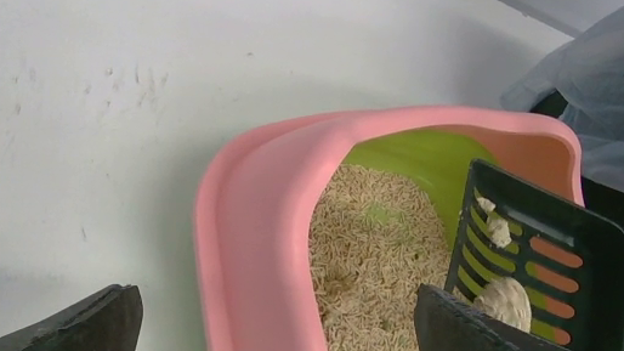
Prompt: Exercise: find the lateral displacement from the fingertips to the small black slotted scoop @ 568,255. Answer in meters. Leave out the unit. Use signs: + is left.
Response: -0.168

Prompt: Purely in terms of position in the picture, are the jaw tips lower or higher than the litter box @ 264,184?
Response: lower

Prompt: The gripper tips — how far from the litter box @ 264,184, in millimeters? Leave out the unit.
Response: 103

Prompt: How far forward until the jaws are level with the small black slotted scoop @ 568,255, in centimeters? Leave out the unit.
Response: 8.5

